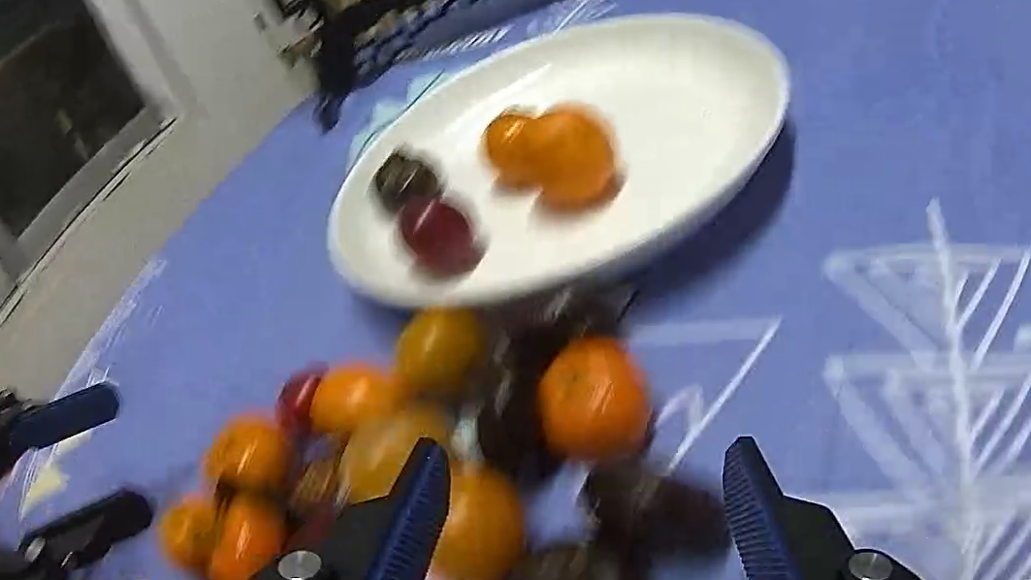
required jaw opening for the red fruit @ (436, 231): 0.030 metres.
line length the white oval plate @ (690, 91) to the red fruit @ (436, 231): 0.172 metres.
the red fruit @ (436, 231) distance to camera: 0.264 metres.
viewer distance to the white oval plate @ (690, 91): 0.334 metres.
